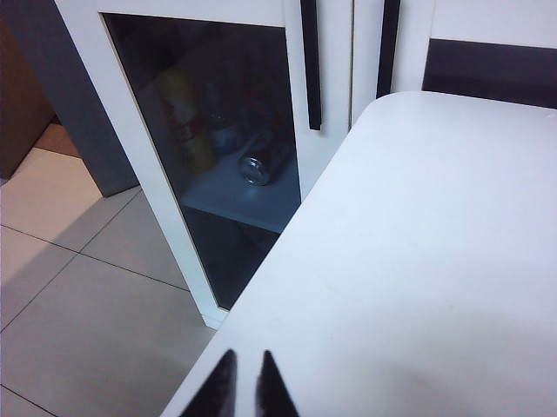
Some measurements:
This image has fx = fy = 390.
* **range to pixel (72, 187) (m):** 1.622
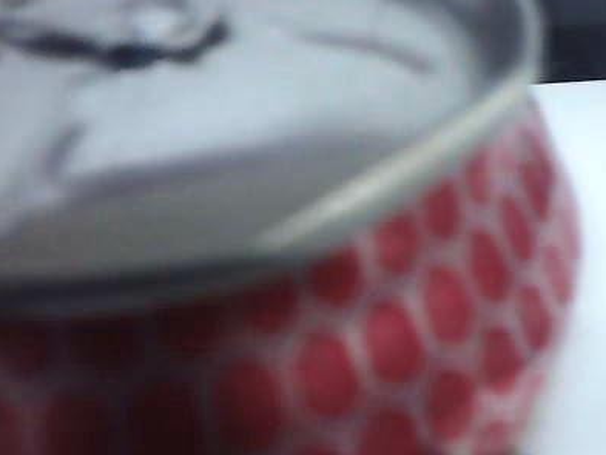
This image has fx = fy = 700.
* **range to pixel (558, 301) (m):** 0.177
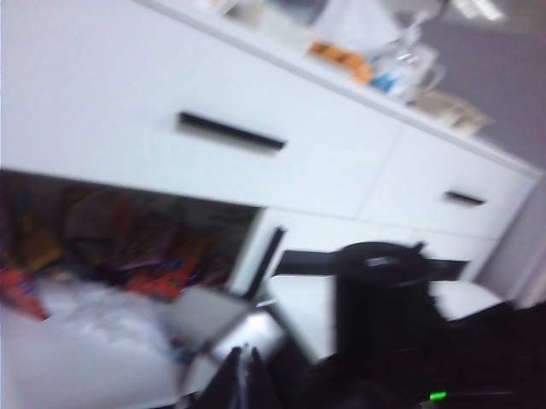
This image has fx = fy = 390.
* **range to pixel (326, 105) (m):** 0.533
